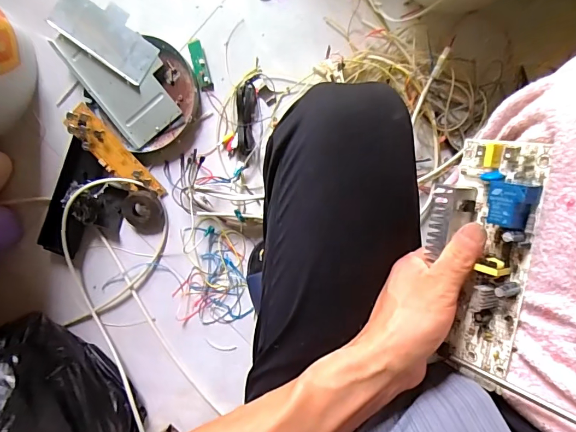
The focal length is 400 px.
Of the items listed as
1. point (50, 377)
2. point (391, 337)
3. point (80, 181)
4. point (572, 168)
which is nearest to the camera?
point (572, 168)

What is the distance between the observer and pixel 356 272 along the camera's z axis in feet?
1.082

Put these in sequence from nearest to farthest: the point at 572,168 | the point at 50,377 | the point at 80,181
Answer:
the point at 572,168
the point at 50,377
the point at 80,181

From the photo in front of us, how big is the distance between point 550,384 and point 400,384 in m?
0.102

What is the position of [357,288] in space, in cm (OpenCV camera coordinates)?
(5.6, 5.9, 33.0)

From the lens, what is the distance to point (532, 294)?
287mm

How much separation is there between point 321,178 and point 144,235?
501 mm

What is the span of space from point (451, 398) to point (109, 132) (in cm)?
64.7

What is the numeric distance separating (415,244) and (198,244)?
453 millimetres

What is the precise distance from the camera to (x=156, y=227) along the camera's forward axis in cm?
72.6

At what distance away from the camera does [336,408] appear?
0.950 ft

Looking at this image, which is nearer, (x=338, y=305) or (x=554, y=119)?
(x=554, y=119)

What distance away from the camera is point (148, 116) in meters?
0.718

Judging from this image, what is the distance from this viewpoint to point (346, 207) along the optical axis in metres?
0.328

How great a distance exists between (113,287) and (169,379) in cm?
20.0

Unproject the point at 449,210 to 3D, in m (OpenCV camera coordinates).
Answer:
(0.126, -0.004, 0.316)

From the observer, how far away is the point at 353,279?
1.079 feet

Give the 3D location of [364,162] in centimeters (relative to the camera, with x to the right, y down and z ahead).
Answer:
(6.3, -4.4, 33.0)

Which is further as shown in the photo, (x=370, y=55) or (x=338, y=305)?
(x=370, y=55)

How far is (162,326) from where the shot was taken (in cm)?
74.5

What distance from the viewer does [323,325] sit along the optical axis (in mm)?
321

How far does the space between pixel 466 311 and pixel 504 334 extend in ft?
0.107

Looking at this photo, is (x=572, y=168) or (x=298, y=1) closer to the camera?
(x=572, y=168)
